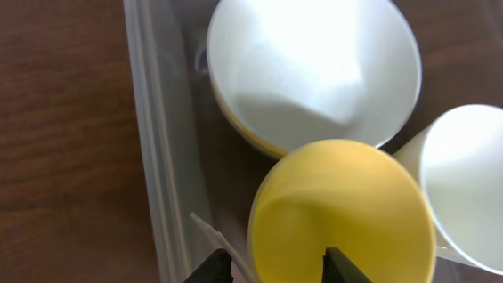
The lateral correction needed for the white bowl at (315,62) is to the right.
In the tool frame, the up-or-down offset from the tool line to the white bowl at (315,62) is 1.7 inches up.
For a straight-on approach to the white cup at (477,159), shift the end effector 4.6 inches to the right and 0.1 inches up.
